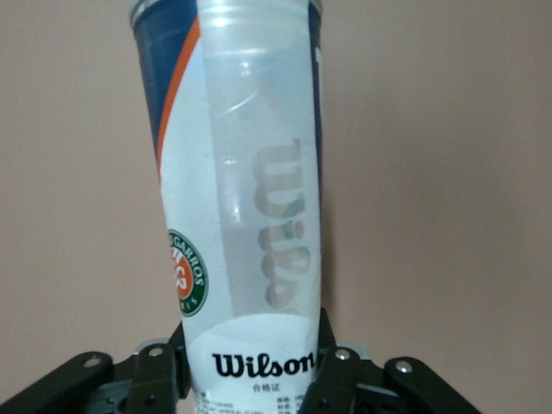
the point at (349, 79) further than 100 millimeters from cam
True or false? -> true
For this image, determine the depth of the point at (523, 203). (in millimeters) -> It's roughly 274 millimeters from the lens.
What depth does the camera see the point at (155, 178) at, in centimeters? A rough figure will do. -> Depth: 28 centimeters.
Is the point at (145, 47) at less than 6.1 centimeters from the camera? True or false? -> false
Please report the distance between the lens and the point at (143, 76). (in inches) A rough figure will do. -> About 4 inches from the camera.
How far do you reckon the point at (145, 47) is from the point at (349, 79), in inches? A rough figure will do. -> I get 9 inches.
